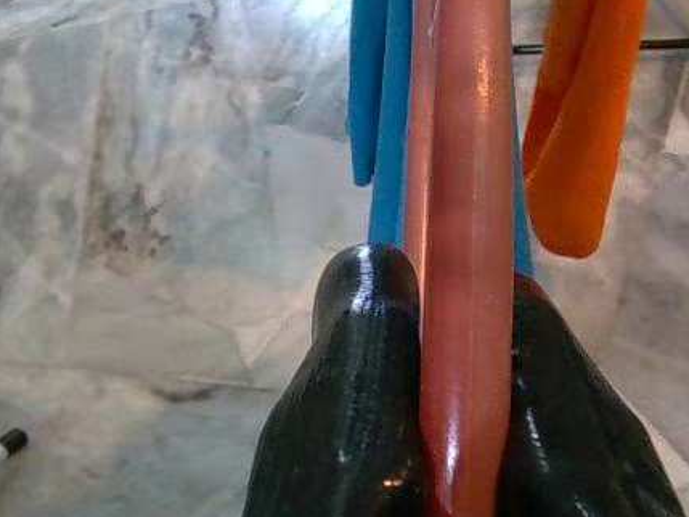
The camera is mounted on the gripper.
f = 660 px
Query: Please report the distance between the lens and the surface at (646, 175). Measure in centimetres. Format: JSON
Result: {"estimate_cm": 99.4}
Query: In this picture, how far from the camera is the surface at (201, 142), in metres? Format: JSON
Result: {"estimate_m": 1.159}
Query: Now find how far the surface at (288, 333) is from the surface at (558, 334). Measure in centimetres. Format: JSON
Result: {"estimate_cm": 85.3}
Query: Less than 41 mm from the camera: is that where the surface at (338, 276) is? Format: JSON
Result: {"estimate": false}
